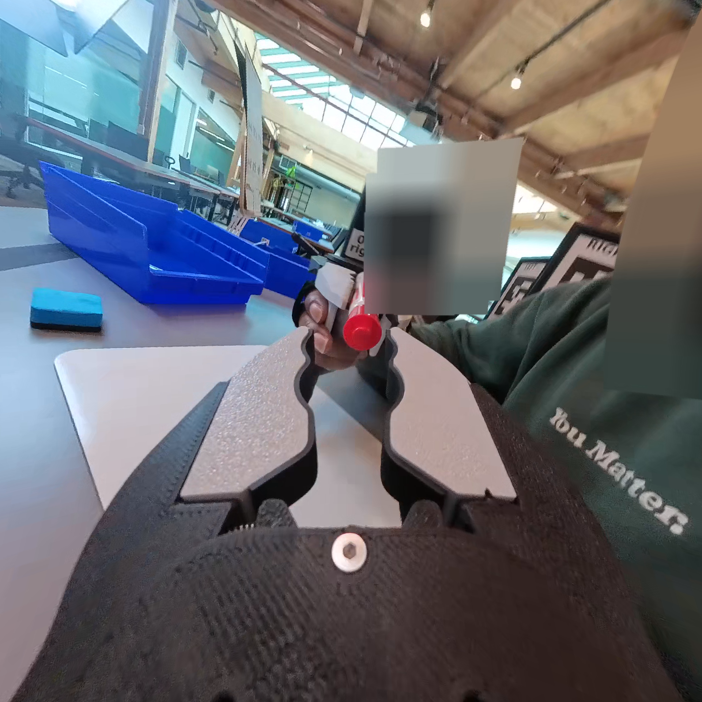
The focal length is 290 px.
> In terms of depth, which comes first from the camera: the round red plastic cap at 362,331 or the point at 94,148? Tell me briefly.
The nearer one is the round red plastic cap at 362,331.
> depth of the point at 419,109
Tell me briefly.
About 401 centimetres from the camera.
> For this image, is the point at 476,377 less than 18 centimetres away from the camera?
Nope
